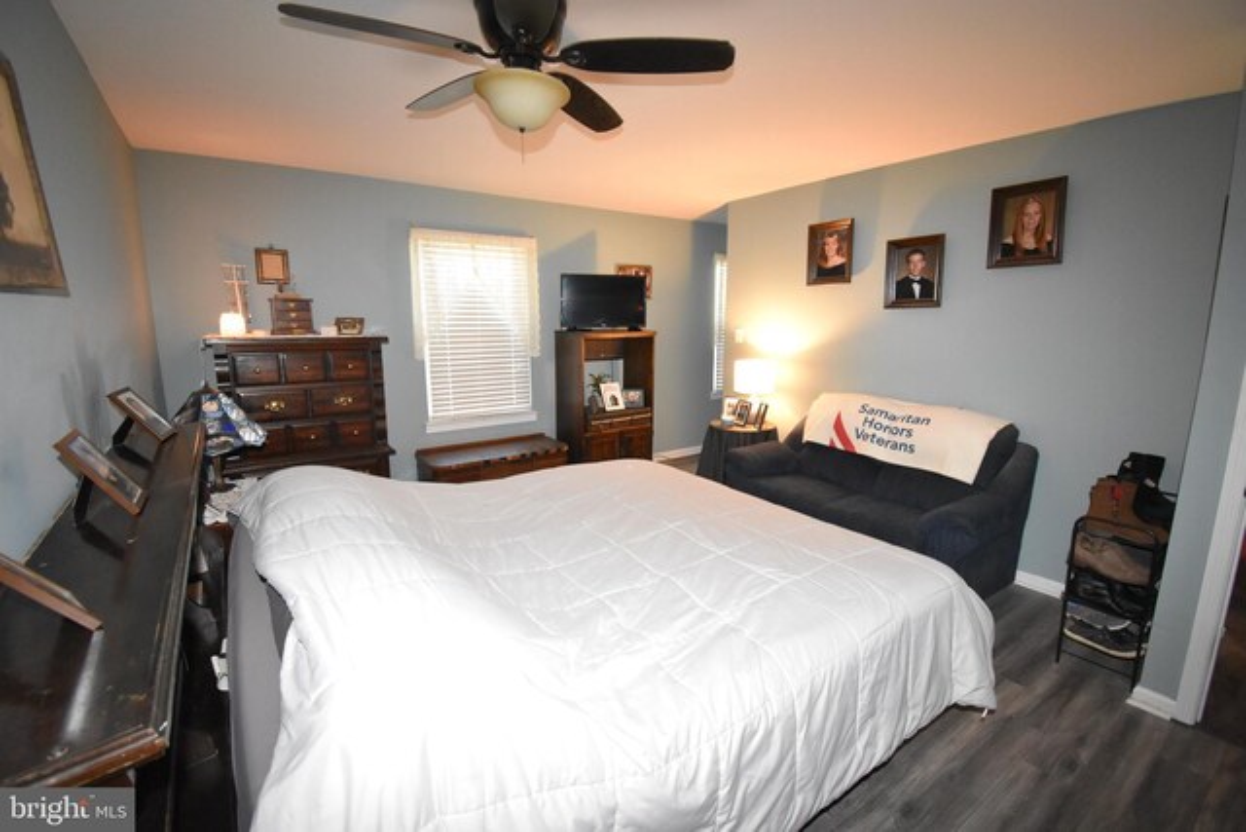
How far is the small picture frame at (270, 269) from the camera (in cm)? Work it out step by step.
Opposite edges: (272, 246), (272, 285)
Actual span: about 26.4 cm
Span in pixels = 285 - 246 = 39 px
Focal length: about 520 px
Distance from the camera = focal length * actual span / span in pixels = 520 * 26.4 / 39 = 352.0 cm
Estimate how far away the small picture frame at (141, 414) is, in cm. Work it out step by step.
Opposite edges: (114, 391), (169, 438)
Actual span: about 25.0 cm
Span in pixels = sqrt((169 - 114)^2 + (438 - 391)^2) = 72 px
Distance from the camera = focal length * actual span / span in pixels = 520 * 25.0 / 72 = 180.6 cm
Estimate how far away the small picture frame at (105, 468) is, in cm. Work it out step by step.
Opposite edges: (60, 438), (141, 508)
Actual span: about 24.6 cm
Span in pixels = sqrt((141 - 60)^2 + (508 - 438)^2) = 107 px
Distance from the camera = focal length * actual span / span in pixels = 520 * 24.6 / 107 = 119.6 cm
